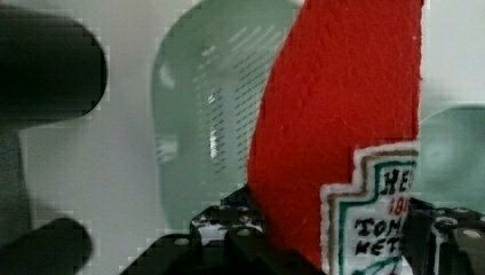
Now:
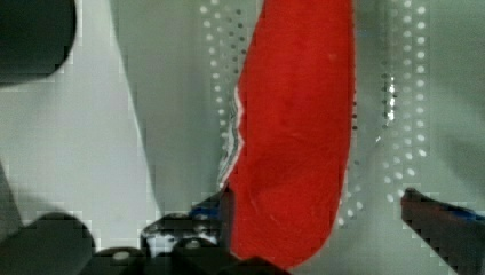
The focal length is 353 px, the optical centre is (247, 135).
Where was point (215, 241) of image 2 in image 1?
on the gripper
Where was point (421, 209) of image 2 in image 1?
on the gripper
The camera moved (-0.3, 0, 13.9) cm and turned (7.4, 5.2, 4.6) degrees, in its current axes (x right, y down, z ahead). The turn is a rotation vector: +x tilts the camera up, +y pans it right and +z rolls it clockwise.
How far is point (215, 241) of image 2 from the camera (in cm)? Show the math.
In image 1: it moves with the camera, so can't triangulate
Depth ≈ 11.0 cm
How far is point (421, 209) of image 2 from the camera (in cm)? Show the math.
In image 1: it moves with the camera, so can't triangulate
Depth ≈ 15.1 cm
